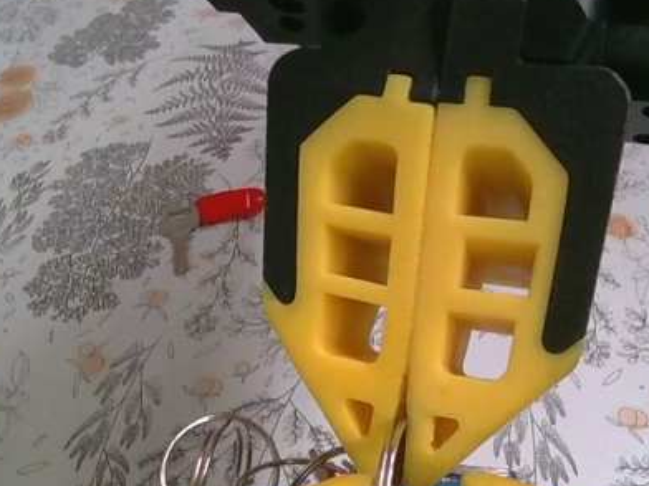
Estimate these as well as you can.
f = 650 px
Range to the red-tagged key at pixel (211, 214) (m)? Round it. 0.40 metres
Distance from the surface at (557, 176) to the red-tagged key at pixel (211, 214) (m)? Round it. 0.33 metres
From the camera's point of view, is the surface at (452, 458) more than 0.065 metres away? Answer yes or no. yes
If I'm looking through this camera, how far away is the surface at (464, 12) (m)? Round it. 0.09 metres
How far away from the viewer does the surface at (562, 235) sit (m)? Round it. 0.09 metres
What's the z-distance of the surface at (596, 240) from the camera (m)? Round it. 0.09 metres
Find which of the surface at (557, 176) and the surface at (575, 395) lies farther from the camera. the surface at (575, 395)
How far away does the surface at (295, 316) sit from the point where this was shot (m)? Round it. 0.11 metres
